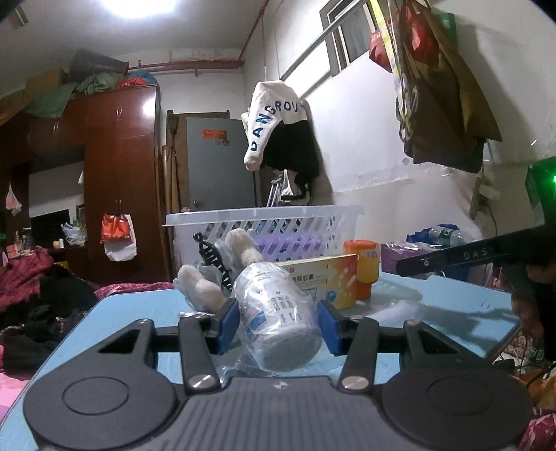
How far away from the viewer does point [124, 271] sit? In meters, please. about 2.119 m
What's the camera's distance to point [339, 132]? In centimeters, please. about 126.2 cm
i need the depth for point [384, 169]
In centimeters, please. about 101.1 cm
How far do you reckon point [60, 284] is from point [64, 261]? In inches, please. about 56.1 in
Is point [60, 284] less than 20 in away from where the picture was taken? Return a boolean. false
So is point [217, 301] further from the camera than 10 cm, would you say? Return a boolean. true
